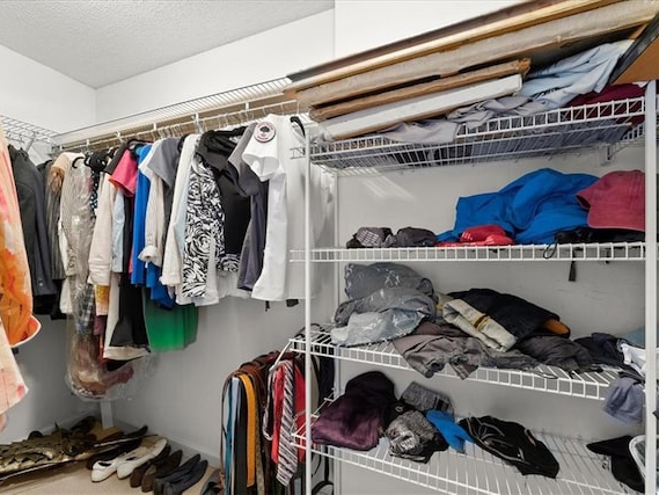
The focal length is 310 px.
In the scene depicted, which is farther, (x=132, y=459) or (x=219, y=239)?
(x=132, y=459)

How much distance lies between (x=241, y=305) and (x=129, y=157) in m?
0.86

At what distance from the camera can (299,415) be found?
1.17 m

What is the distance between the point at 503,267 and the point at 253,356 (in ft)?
4.06

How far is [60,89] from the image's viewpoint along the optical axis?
191cm

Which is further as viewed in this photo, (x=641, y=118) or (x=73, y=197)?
(x=73, y=197)

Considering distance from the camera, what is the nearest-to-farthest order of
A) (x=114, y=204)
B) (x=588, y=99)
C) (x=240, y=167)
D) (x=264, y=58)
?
(x=588, y=99) → (x=240, y=167) → (x=114, y=204) → (x=264, y=58)

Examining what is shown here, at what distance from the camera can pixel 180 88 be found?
179 centimetres

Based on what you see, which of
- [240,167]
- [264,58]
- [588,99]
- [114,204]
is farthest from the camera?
[264,58]

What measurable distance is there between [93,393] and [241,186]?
1417 mm

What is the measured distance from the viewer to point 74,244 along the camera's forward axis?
55.2 inches

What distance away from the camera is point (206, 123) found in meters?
1.55

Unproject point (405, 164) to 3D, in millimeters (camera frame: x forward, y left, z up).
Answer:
(1155, -279, 307)

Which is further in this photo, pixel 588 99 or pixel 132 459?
pixel 132 459

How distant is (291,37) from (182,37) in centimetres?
58

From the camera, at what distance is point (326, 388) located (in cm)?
132

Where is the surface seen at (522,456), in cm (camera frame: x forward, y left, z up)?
(86, -52, -56)

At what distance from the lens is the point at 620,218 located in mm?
734

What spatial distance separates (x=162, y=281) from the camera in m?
1.13

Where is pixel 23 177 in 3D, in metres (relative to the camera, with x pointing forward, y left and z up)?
(1.40, 1.41, 0.32)

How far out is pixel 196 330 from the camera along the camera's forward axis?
1628mm

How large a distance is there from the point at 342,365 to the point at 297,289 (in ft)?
1.36

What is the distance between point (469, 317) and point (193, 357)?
1.51 metres
